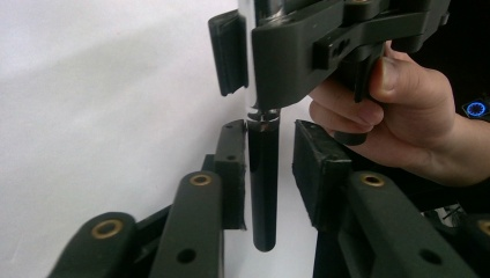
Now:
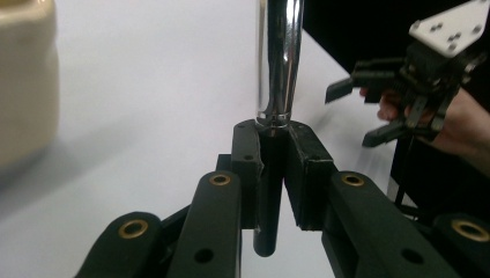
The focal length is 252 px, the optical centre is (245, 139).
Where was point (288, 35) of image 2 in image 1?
moved
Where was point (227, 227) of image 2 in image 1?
on the gripper
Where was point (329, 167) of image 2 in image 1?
on the gripper
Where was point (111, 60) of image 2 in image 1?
out of view
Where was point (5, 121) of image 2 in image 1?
out of view
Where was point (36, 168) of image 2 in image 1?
out of view
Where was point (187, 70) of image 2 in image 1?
out of view
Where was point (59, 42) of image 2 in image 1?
out of view
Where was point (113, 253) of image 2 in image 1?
on the gripper
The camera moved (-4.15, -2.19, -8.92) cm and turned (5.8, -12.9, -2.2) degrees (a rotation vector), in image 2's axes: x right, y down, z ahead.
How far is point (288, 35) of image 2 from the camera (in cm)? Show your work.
Match in image 1: it moved, so can't triangulate
Depth ~ 8.2 cm
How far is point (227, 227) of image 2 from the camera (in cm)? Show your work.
Match in image 1: it moves with the camera, so can't triangulate
Depth ~ 5.6 cm
